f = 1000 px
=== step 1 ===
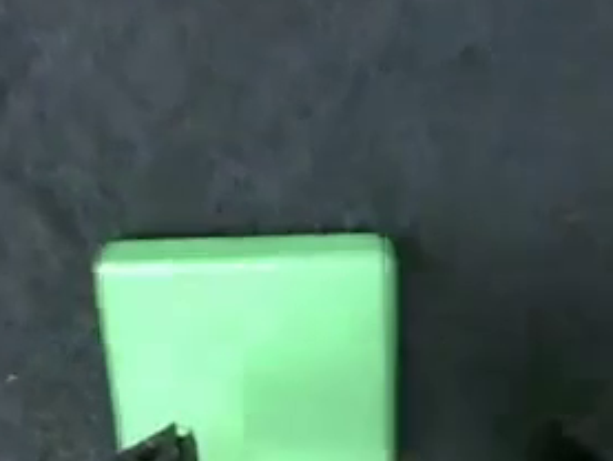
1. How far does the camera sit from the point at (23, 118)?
12.5 cm.
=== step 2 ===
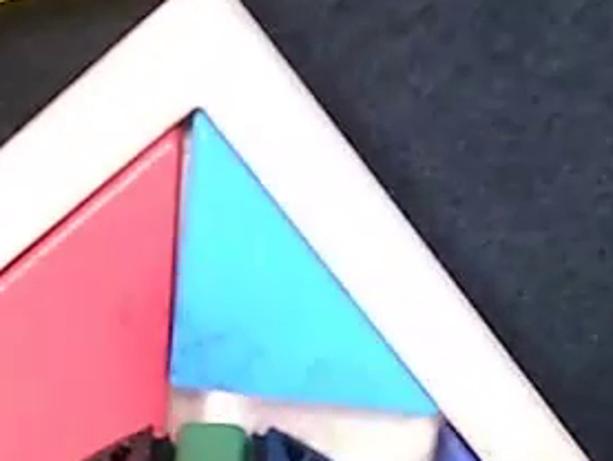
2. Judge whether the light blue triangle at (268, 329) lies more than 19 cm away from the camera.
No.
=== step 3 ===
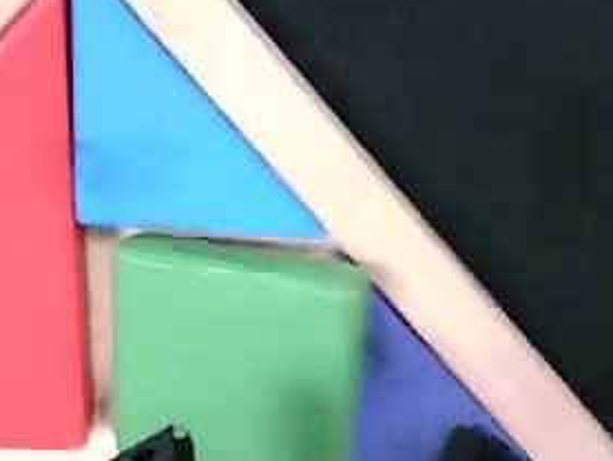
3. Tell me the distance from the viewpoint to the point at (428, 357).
15.4 cm.
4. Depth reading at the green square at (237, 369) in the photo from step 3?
14.5 cm.
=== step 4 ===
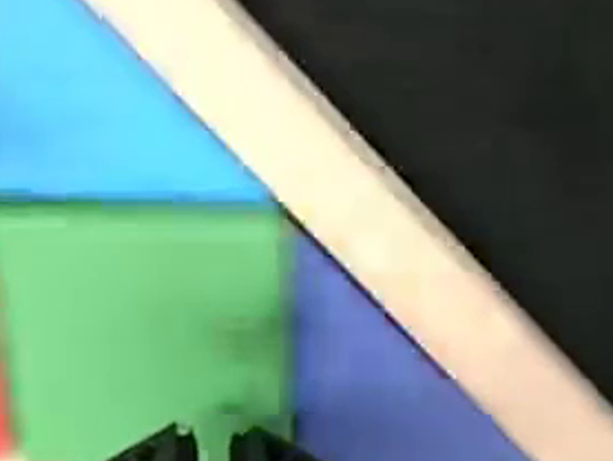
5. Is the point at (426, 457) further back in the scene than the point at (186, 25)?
Yes.
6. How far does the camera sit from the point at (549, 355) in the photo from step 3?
16.2 cm.
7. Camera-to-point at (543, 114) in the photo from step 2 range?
12.9 cm.
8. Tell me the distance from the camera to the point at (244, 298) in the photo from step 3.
14.1 cm.
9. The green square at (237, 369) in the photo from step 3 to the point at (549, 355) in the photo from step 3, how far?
5.2 cm.
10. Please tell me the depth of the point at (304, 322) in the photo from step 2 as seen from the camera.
13.2 cm.
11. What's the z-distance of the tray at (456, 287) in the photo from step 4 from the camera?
12.7 cm.
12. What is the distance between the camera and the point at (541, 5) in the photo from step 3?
14.3 cm.
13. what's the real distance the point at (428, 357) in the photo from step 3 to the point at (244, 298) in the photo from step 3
3.2 cm.
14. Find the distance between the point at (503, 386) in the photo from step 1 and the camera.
14.1 cm.
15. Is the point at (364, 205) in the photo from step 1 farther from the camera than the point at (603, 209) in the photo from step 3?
No.
